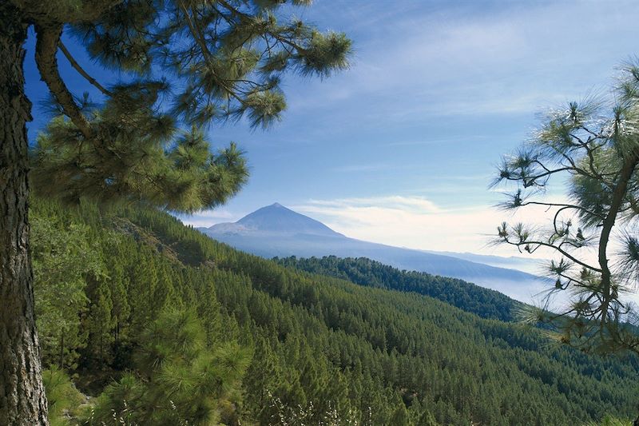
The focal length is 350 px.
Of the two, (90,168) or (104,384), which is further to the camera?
(104,384)

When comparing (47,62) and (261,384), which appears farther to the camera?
(261,384)

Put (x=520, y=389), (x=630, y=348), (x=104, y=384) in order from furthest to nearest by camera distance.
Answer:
(x=520, y=389) → (x=104, y=384) → (x=630, y=348)

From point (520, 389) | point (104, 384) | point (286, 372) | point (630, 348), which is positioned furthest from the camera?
point (520, 389)

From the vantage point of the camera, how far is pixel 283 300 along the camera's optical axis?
3036 inches

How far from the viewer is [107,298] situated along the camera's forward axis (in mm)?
21219

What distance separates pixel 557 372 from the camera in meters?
79.8

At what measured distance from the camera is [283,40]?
159 inches

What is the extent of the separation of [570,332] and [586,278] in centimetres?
54

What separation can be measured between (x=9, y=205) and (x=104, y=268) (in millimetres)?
18810

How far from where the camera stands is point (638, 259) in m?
2.73

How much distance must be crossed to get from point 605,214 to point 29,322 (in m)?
4.78

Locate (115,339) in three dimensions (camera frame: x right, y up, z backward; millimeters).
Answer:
(-13522, -8362, -23125)

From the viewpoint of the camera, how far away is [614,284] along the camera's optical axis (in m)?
3.22

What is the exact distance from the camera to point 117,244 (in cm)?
3753

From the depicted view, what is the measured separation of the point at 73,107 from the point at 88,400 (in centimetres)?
1456

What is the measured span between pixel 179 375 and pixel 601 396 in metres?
100

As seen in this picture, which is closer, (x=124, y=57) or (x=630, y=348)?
(x=630, y=348)

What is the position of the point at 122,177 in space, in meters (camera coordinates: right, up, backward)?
(-2.15, 0.39, -3.82)

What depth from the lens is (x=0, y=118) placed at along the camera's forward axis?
226 centimetres

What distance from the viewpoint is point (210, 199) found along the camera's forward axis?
4.56 m

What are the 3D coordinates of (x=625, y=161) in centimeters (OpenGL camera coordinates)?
(231, 39, -264)

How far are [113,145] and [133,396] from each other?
401 centimetres
